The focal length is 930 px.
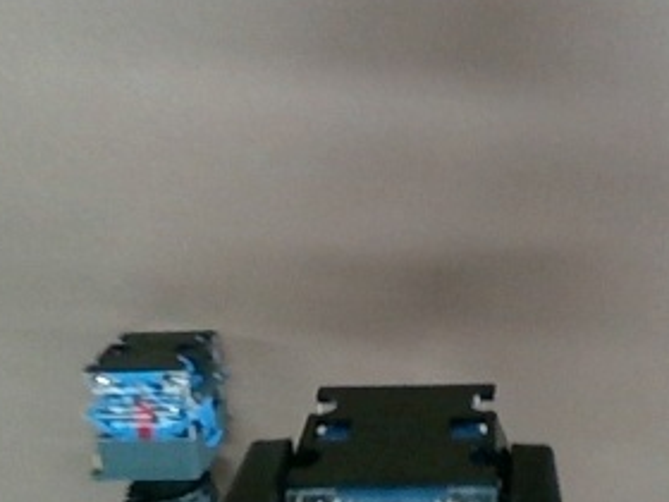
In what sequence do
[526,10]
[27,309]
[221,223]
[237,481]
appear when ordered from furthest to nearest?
[27,309] → [221,223] → [526,10] → [237,481]

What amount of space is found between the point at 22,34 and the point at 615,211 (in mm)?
192

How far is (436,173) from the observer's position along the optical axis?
0.942ft

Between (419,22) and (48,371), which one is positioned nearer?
(419,22)

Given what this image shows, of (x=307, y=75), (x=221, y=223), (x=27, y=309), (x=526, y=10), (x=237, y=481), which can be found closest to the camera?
(x=237, y=481)

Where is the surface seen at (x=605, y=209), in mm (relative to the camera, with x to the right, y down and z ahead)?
(84, -13, 281)

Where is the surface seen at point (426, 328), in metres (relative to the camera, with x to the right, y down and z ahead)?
(0.031, 0.025, 0.307)

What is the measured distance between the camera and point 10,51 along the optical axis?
0.299 m

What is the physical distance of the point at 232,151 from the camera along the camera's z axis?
29.7 centimetres

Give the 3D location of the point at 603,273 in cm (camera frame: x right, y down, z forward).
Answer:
(8.6, 0.7, 28.8)

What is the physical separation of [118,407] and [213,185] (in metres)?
0.075

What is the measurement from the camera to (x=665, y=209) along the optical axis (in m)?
0.277

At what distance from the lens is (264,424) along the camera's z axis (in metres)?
0.331

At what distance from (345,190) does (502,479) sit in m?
0.157

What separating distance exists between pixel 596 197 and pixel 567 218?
0.011 meters

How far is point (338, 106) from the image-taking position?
285 millimetres

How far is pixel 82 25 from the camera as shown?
291 millimetres

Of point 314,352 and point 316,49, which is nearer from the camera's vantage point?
point 316,49

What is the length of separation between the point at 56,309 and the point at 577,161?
0.181 meters

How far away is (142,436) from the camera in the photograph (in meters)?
0.307

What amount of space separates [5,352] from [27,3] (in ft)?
0.397

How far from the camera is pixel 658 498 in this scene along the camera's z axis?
314 mm

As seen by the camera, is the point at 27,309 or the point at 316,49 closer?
the point at 316,49
